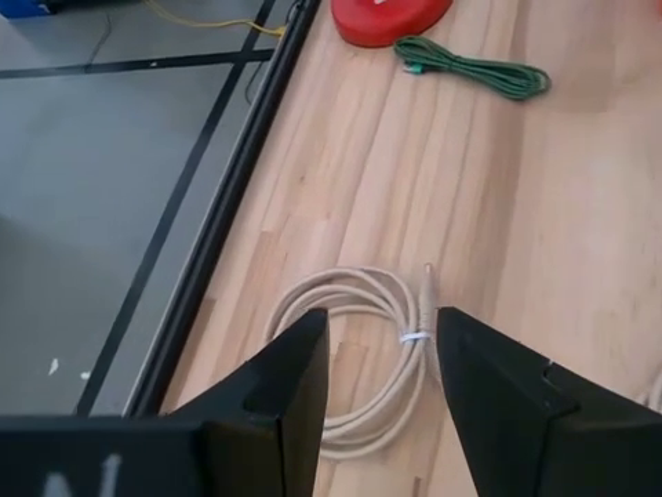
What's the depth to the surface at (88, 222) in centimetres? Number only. 196.9
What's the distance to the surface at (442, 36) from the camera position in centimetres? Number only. 48.0
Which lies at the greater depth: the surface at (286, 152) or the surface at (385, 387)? surface at (286, 152)
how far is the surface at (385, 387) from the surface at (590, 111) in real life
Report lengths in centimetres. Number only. 29.3
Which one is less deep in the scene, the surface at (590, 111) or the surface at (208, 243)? surface at (590, 111)
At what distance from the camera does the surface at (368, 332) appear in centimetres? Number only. 37.0
